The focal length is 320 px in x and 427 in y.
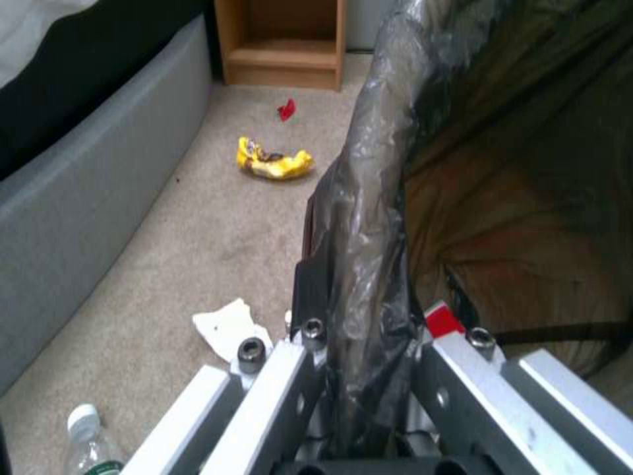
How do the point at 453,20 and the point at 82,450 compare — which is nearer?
the point at 453,20

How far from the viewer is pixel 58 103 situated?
47.6 cm

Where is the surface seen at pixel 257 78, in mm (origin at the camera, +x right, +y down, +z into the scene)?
(-189, -411, 1063)

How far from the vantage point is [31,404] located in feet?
1.401

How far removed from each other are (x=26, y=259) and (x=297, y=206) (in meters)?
0.438

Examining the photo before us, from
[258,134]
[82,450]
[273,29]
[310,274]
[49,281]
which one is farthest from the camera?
[273,29]

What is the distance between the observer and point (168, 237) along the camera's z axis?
62.7cm

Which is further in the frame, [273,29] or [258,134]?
[273,29]

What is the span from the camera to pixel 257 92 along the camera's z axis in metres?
1.021

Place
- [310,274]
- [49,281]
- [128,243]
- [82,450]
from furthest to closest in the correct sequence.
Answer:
[128,243] > [49,281] > [82,450] > [310,274]

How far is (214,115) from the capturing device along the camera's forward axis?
0.934m

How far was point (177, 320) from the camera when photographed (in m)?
0.511

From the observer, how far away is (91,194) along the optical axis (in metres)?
0.513

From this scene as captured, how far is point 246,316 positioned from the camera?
483 millimetres

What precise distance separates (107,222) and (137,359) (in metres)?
0.201

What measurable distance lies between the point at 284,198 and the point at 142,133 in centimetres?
29.5

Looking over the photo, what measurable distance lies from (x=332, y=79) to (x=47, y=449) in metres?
0.939

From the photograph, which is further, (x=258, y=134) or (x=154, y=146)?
(x=258, y=134)

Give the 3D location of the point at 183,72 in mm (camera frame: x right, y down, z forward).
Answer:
(-314, -307, 766)

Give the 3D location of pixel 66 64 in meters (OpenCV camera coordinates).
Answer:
(-0.378, -0.204, 0.484)

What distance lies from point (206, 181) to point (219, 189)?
43mm

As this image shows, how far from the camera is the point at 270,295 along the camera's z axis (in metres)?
0.542

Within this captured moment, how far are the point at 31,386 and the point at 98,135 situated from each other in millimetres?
292
